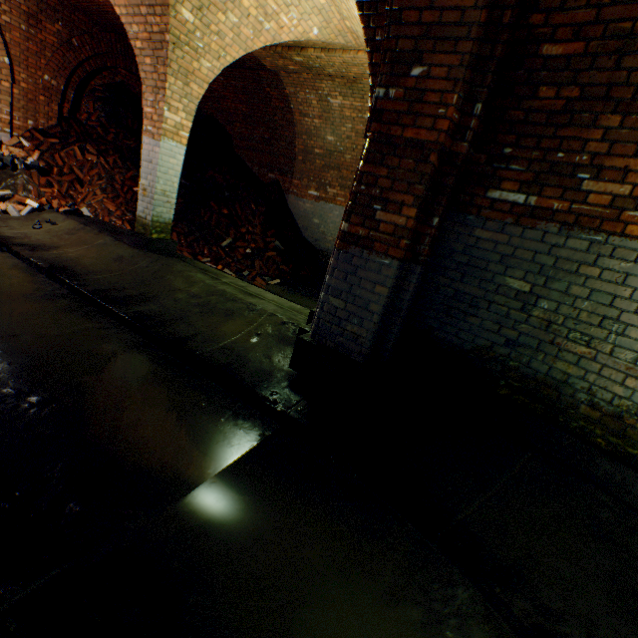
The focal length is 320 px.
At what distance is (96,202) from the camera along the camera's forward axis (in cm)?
733

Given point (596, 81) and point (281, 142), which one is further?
point (281, 142)

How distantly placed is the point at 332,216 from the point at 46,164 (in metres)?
6.97

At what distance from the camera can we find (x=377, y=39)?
3.20 metres

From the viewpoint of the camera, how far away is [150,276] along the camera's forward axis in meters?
4.94

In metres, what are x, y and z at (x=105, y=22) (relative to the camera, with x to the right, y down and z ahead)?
(-5.28, -7.32, 7.88)

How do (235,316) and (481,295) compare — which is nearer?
(481,295)

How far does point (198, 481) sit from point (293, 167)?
9.36 meters

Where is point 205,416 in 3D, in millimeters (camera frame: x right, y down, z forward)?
(-972, 835, 2740)

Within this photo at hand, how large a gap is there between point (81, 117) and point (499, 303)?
36.8 ft

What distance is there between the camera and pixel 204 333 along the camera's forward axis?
389cm

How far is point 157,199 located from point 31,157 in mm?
4432

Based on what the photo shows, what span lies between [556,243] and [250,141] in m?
9.70

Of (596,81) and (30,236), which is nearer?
(596,81)

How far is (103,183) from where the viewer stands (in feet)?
25.4

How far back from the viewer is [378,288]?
310 cm

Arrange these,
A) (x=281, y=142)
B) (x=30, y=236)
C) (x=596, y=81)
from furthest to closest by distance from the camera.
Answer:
(x=281, y=142) → (x=30, y=236) → (x=596, y=81)

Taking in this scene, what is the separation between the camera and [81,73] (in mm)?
8047

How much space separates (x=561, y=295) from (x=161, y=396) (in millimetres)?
3663

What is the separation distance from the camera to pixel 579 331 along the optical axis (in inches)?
109

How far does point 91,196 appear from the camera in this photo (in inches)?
300

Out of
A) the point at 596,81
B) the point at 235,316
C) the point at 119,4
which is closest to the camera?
the point at 596,81

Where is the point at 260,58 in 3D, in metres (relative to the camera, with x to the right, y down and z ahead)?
(-1.28, -5.74, 7.03)
